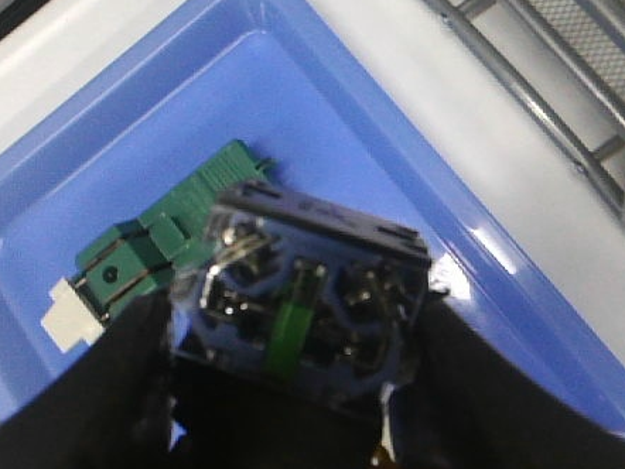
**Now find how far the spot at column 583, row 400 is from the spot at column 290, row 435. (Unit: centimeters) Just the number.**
26.3

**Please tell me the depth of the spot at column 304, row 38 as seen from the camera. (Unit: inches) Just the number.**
13.9

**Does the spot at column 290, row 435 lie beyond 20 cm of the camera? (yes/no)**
No

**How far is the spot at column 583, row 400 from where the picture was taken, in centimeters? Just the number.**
33.0

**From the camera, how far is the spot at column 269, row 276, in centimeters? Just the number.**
10.3

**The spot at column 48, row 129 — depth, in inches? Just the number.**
14.5

